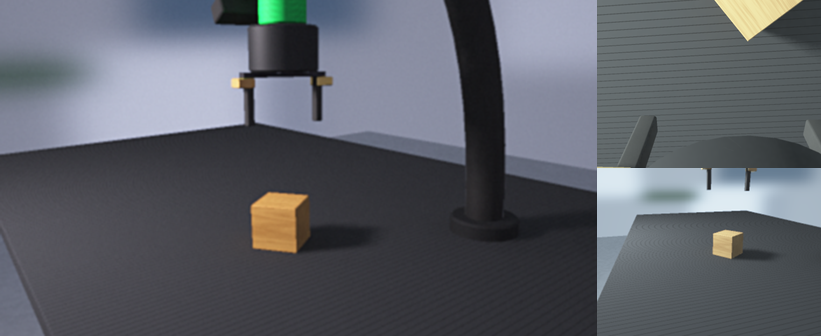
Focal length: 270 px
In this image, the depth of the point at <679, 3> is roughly 11 inches.
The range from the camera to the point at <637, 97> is 13 inches.
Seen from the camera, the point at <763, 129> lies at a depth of 14 inches.
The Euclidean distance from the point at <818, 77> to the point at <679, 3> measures 7 inches.
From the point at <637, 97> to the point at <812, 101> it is 8 inches.
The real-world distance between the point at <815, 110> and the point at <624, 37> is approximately 10 inches.
